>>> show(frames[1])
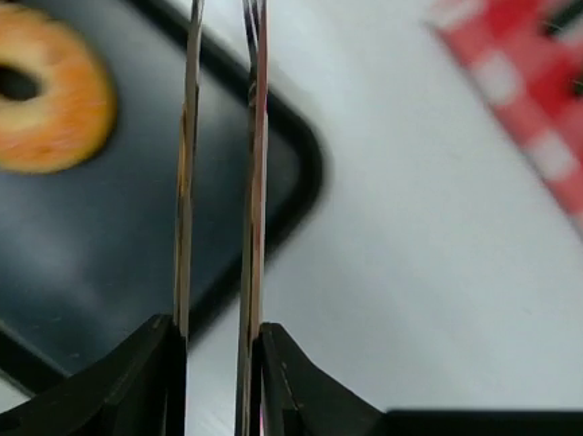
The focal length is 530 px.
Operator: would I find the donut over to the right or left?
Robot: Left
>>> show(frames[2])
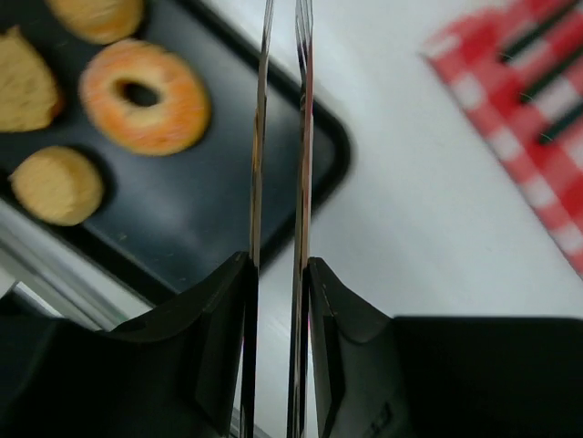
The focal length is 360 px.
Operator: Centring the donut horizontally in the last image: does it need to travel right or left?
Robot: Right
